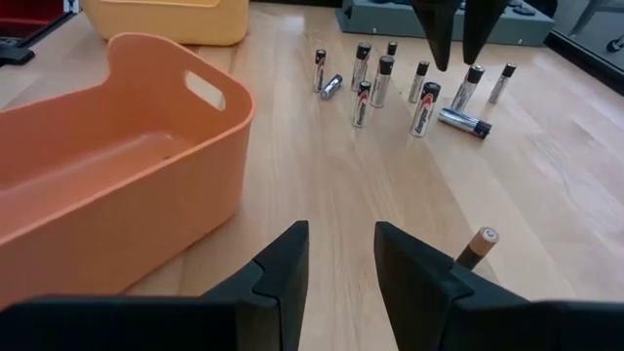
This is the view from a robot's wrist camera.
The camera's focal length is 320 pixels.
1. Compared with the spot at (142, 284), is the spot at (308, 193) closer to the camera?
No.
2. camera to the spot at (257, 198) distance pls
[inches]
Around 8.9 in.
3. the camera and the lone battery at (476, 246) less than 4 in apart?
No.
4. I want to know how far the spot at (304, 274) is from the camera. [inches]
Around 3.5 in.
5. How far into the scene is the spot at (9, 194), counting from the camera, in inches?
Around 7.9 in.
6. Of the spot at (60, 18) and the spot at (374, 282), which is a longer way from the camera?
The spot at (60, 18).
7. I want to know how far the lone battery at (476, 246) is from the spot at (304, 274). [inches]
Around 4.8 in.
